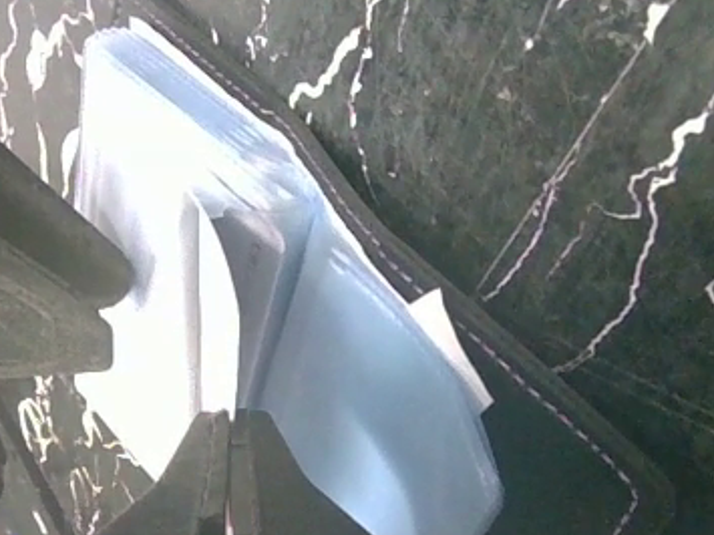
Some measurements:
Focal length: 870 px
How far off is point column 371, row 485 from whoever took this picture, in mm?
156 millimetres, roughly.
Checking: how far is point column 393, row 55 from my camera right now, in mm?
The depth is 144 millimetres.
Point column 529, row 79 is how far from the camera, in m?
Around 0.127 metres.
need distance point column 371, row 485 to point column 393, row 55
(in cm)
It's about 7.4 centimetres.
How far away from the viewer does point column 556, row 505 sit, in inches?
Approximately 5.3 inches.
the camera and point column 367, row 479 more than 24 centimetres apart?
no
